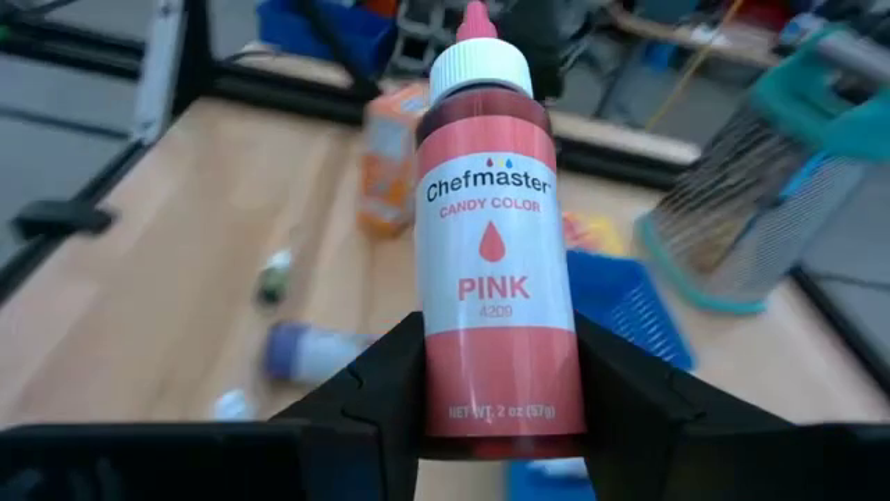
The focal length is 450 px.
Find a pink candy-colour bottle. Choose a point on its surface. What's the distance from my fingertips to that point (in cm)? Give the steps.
Where the fingertips would meet: pixel (491, 329), depth ≈ 10.9 cm
Pink candy-colour bottle: pixel (505, 405), depth ≈ 7.7 cm
Forward = object depth − fingertip depth = 7.7 − 10.9 = -3.2 cm
Right of the fingertips ≈ -0.1 cm
Down from the fingertips ≈ 0.8 cm
Total distance = √(forward² + right² + down²) = √((-3.2)² + (-0.1)² + 0.8²) = 3.3 cm
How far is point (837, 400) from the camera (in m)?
0.405
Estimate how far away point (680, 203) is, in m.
0.486
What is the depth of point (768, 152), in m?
0.401
